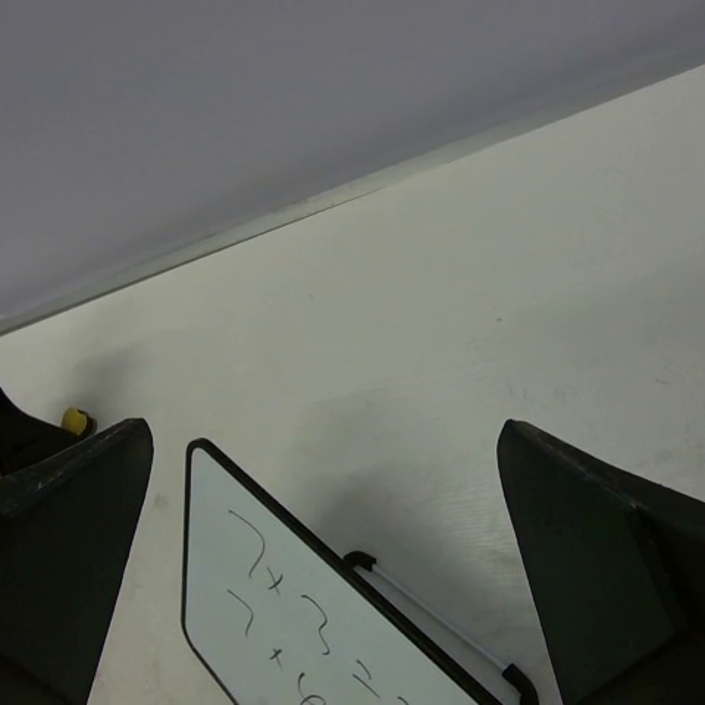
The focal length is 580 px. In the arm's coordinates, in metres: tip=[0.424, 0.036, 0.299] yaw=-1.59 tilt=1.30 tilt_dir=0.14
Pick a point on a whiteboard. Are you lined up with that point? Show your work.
Whiteboard: pixel (284, 623)
Spot straight below the gripper: (532, 524)
Gap right in the picture ≈ -0.131 m
Gap up in the picture ≈ -0.060 m
Picture right, in the arm's axes = (cos(yaw), sin(yaw)) = (cos(-1.59), sin(-1.59)) = (-0.019, -1.000)
Picture up, in the arm's axes = (-sin(yaw), cos(yaw)) = (1.000, -0.019)
Move = gap right × picture right + gap up × picture up = -0.131 × (-0.019, -1.000) + (-0.060) × (1.000, -0.019) = (-0.058, 0.132) m
Goal = tip + move = (0.424, 0.036) + (-0.058, 0.132) = (0.366, 0.168) m
Distance to move = √((-0.058)² + 0.132²) = 0.144 m
Lined up (within 0.02 m)? 0.144 ≥ 0.02, so no
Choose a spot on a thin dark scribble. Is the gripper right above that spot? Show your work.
Thin dark scribble: pixel (231, 510)
Spot straight below the gripper: (532, 524)
Gap right in the picture ≈ -0.152 m
Gap up in the picture ≈ 0.004 m
Picture right, in the arm's axes = (cos(yaw), sin(yaw)) = (cos(-1.59), sin(-1.59)) = (-0.019, -1.000)
Picture up, in the arm's axes = (-sin(yaw), cos(yaw)) = (1.000, -0.019)
Move = gap right × picture right + gap up × picture up = -0.152 × (-0.019, -1.000) + 0.004 × (1.000, -0.019) = (0.007, 0.152) m
Goal = tip + move = (0.424, 0.036) + (0.007, 0.152) = (0.431, 0.188) m
Distance to move = √(0.007² + 0.152²) = 0.152 m
Lined up (within 0.02 m)? 0.152 ≥ 0.02, so no
